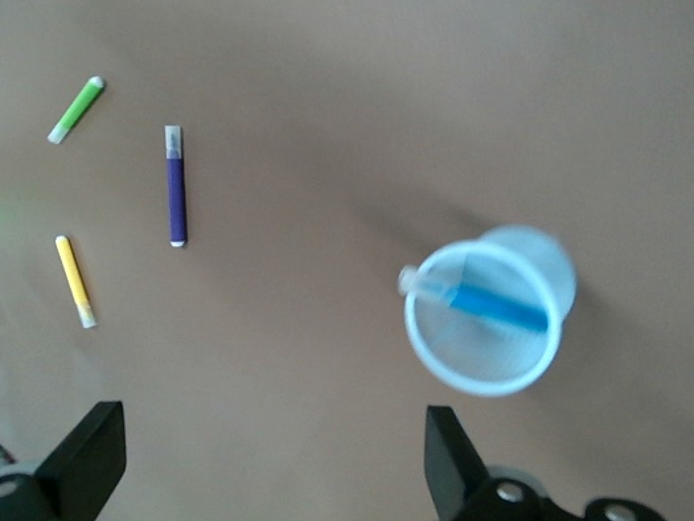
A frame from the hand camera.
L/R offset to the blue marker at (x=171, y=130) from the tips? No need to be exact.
14 cm left, roughly.

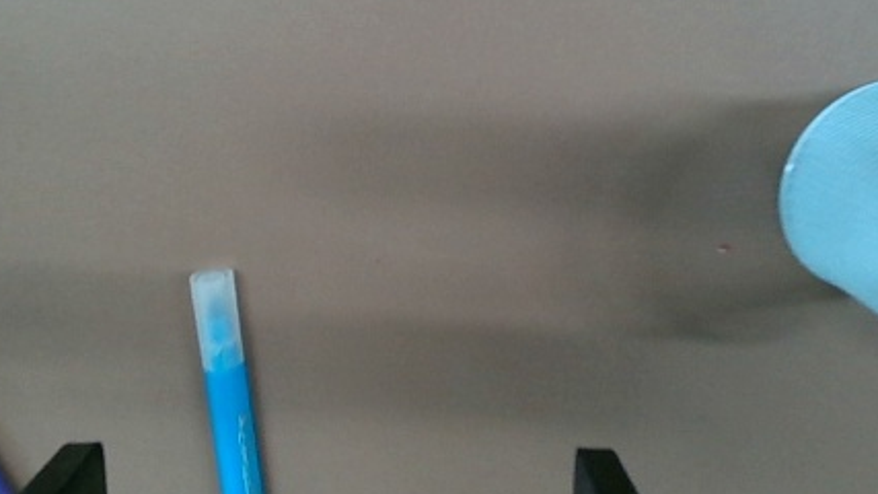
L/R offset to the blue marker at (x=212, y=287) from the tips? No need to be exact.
6 cm left, roughly.

